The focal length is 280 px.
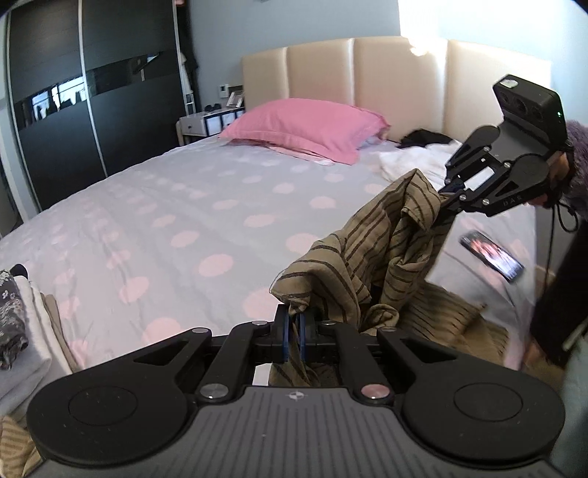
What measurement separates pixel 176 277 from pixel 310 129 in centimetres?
75.5

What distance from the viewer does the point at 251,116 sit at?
44.72 inches

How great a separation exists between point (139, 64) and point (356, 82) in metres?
1.658

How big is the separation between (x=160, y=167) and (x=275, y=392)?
125.4 centimetres

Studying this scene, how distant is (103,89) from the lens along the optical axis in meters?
1.389

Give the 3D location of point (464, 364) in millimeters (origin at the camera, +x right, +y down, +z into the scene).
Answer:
(48, 33, 65)

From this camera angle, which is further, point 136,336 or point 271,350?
point 136,336

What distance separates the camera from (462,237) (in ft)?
1.645

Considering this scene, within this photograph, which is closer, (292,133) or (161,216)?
(161,216)

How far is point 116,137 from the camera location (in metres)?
1.615

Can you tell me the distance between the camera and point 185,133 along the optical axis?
1.745 metres

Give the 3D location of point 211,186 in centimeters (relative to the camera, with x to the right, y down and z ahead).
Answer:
(-27.2, -19.7, 82.3)

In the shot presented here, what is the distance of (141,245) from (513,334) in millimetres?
756

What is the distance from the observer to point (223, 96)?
176.0 centimetres

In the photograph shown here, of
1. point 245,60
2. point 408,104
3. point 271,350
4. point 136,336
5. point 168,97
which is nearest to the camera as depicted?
point 271,350

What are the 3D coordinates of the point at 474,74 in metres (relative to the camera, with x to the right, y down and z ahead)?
(0.623, -0.617, 0.683)

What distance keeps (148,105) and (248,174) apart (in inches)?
60.41

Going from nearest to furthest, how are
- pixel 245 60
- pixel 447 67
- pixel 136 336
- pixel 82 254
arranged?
pixel 136 336
pixel 82 254
pixel 447 67
pixel 245 60

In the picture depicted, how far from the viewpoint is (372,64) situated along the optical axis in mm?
935

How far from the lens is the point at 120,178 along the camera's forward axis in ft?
3.435

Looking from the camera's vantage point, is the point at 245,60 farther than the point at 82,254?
Yes

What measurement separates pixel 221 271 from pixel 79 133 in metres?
1.916

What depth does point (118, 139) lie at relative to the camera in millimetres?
1630
